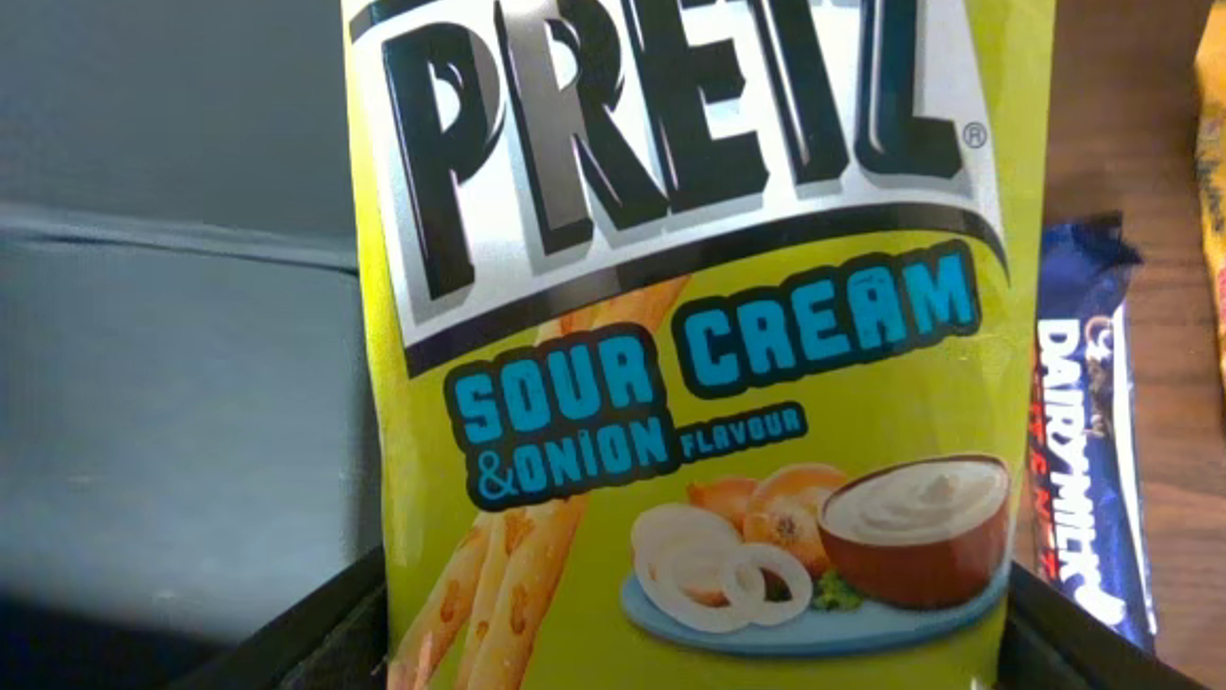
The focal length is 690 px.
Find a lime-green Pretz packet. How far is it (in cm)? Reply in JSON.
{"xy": [699, 147], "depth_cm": 7.1}
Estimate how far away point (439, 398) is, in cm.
7.4
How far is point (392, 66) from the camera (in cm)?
7.4
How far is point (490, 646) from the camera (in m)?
0.073
